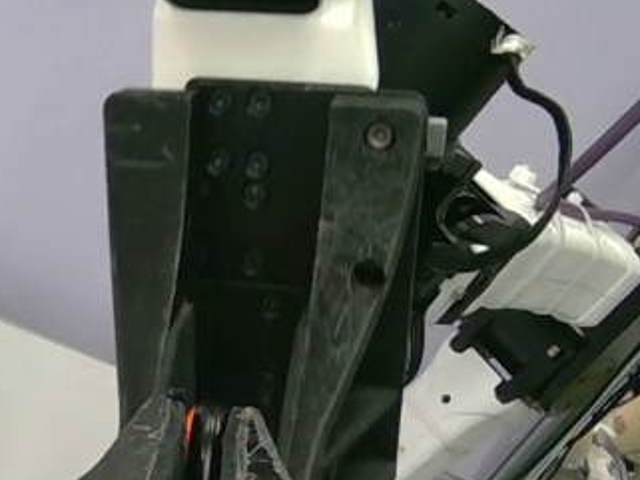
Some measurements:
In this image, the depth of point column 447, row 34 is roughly 28.0 cm.
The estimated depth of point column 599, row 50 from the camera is 77.7 cm.
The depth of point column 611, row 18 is 76.2 cm.
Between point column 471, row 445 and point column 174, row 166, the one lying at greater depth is point column 471, row 445.
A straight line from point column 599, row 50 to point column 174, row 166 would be 64.8 cm long.
